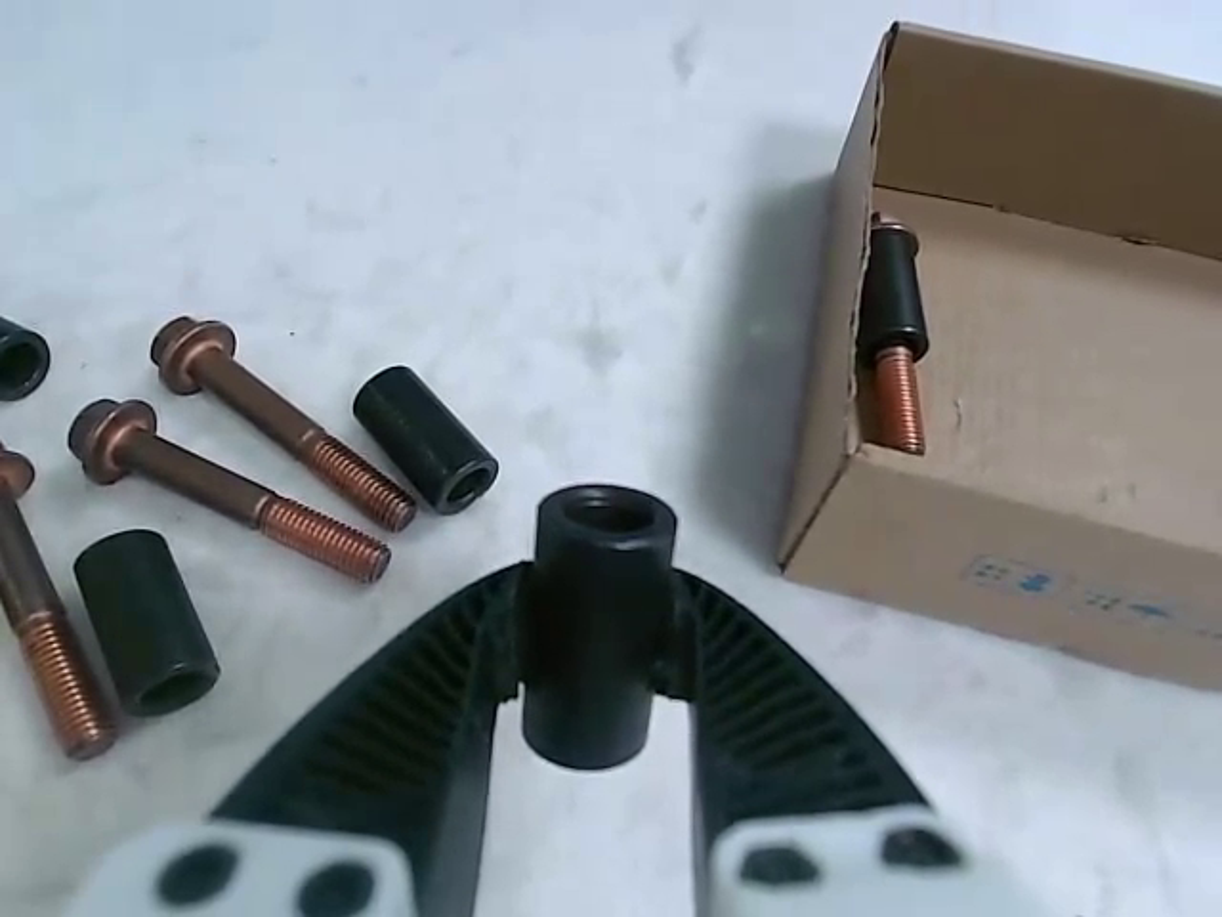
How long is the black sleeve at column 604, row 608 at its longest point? close to 4.0 cm
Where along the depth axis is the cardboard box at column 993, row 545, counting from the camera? Somewhere near 14.7 cm.
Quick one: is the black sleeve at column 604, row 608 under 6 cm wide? Yes.
